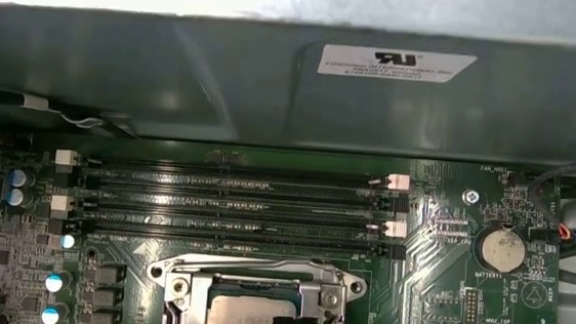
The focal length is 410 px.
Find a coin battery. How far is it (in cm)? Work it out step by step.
Location: (498, 250)
Endpoints: (480, 244), (525, 255)
Apparent size = √((525 - 480)² + (255 - 244)²) = 46 px
Real size ≈ 2.1 cm
Distance from the camera = focal length · real size / apparent size = 410 · 2.1 / 46 = 18.7 cm
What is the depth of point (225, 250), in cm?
19.1
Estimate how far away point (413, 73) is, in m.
0.090
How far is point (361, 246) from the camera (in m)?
0.189
